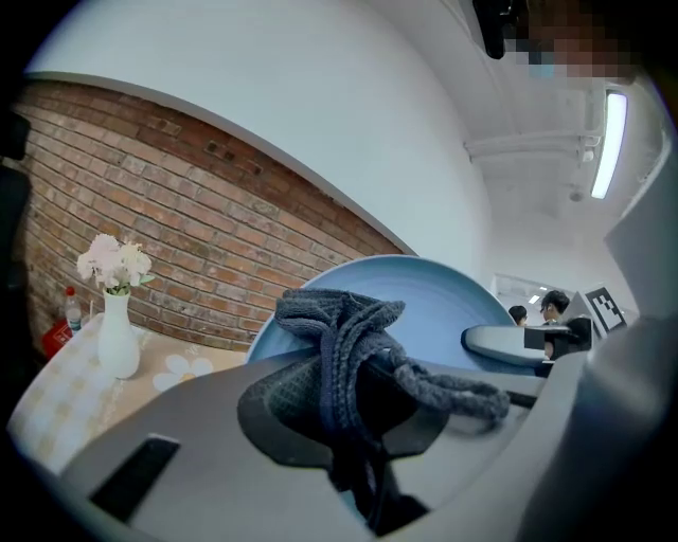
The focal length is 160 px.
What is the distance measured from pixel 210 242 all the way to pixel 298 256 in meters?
0.36

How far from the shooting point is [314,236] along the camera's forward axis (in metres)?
0.72

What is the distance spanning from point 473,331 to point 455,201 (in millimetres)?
1493

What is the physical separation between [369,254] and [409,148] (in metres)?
0.67

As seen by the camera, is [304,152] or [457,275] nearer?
[457,275]

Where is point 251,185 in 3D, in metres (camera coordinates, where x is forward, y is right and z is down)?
(0.534, -0.347, -0.324)

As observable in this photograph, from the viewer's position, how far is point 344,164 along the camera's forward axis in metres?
0.58

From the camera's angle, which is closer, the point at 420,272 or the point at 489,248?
the point at 420,272

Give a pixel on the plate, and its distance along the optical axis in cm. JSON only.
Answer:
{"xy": [446, 308], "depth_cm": 15.2}

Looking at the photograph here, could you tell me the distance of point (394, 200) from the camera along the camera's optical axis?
29.81 inches

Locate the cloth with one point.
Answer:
[344, 348]

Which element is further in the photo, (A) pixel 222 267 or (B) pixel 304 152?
(A) pixel 222 267

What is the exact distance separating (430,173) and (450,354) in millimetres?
1165

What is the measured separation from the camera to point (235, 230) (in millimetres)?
539

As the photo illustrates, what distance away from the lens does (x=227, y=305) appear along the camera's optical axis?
0.57 m

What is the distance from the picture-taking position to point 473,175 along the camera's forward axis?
1.39 meters

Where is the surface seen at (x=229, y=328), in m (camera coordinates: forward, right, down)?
(0.588, -0.483, 0.260)

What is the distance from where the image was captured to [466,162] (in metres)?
1.25

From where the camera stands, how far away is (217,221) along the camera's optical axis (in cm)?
49.7
